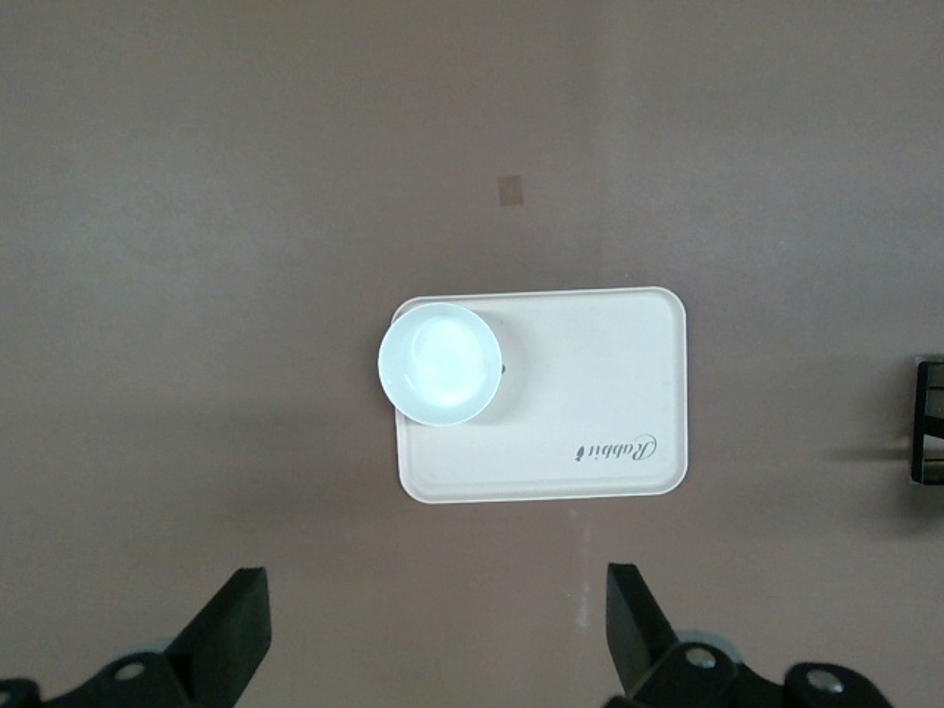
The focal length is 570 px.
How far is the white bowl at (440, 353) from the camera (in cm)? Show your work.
True span: about 12.1 cm
Opposite edges: (432, 302), (447, 424)
Span in the image = sqrt((447 - 432)^2 + (424 - 302)^2) = 123 px
Distance from the camera = focal length * true span / span in the image = 570 * 12.1 / 123 = 56.1 cm
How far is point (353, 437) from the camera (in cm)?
61.2
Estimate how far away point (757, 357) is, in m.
0.598
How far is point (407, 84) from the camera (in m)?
0.579
